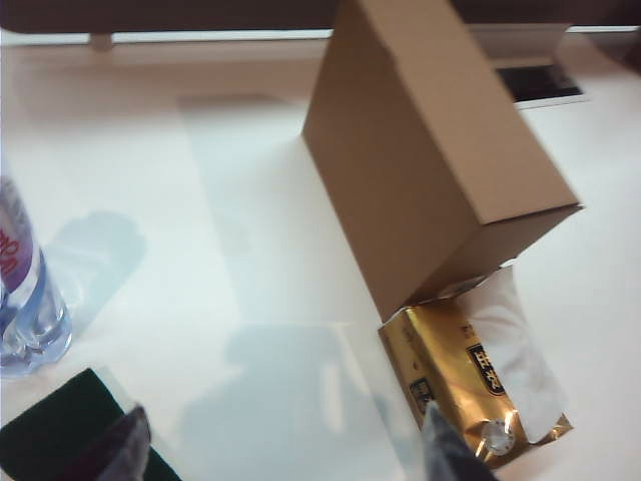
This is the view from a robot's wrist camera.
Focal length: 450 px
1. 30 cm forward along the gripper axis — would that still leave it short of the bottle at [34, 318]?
no
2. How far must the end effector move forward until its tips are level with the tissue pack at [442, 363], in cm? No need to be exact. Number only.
20
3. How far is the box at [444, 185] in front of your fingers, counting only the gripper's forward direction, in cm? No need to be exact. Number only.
22
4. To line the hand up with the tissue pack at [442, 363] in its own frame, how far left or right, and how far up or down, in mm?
right: 95 and down: 176
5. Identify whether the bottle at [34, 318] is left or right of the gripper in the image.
left
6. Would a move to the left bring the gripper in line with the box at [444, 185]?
no
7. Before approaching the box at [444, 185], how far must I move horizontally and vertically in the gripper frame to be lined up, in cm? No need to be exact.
right: 8 and down: 4
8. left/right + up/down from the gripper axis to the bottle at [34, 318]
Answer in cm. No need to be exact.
left: 17 and down: 10
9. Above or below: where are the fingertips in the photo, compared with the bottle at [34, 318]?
below
